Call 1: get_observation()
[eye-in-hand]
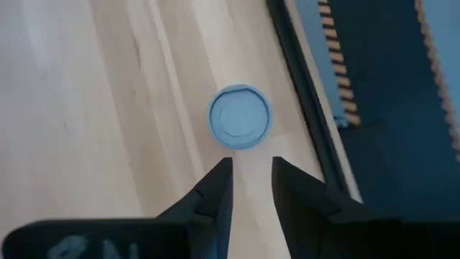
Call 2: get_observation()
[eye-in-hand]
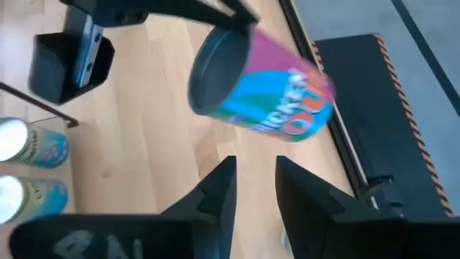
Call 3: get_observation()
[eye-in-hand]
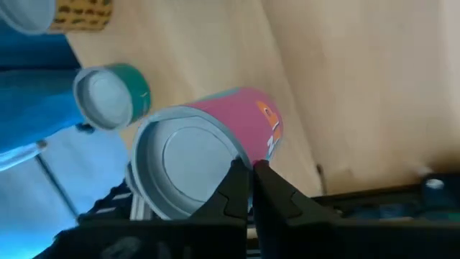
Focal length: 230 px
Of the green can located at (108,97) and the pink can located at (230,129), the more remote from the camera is the green can.
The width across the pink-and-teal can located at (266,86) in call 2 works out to 5.8 centimetres.
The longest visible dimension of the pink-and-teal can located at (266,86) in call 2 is 10.6 centimetres.
